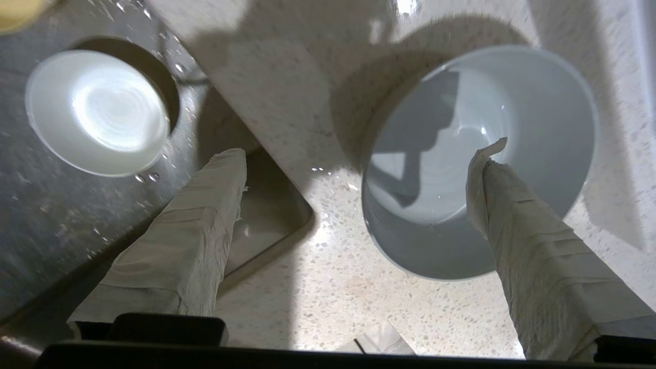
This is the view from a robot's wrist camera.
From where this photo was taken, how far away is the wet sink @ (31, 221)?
Approximately 38.9 centimeters.

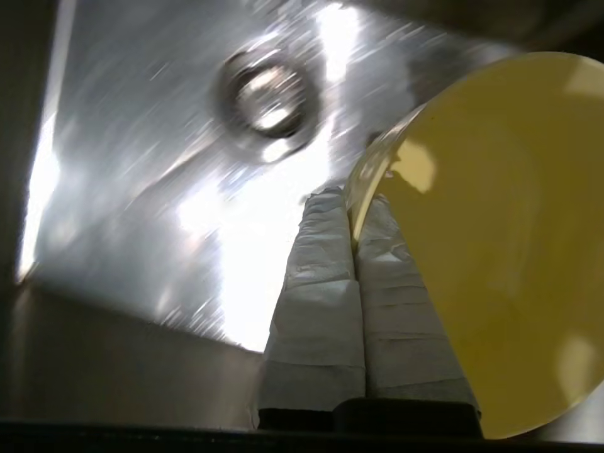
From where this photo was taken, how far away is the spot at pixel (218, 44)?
Approximately 42.4 centimeters.

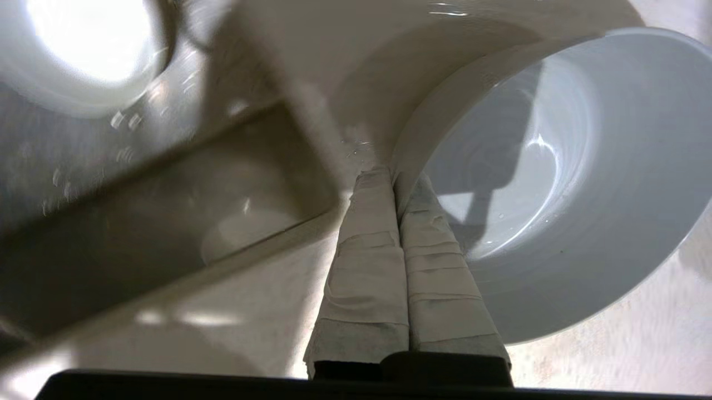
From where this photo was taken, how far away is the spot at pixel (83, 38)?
Approximately 29.9 centimeters.

